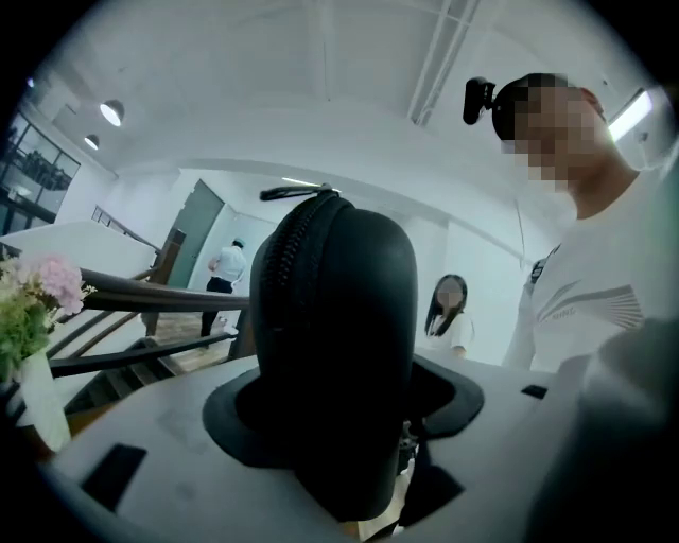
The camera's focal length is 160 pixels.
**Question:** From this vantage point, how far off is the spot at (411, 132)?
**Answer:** about 55.0in

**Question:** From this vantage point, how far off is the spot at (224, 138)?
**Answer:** about 52.5in

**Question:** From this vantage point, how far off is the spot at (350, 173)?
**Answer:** about 48.5in

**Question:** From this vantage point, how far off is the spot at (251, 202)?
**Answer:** about 125.5in

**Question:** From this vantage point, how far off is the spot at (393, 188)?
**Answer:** about 47.5in

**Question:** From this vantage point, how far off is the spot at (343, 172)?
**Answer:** about 48.5in

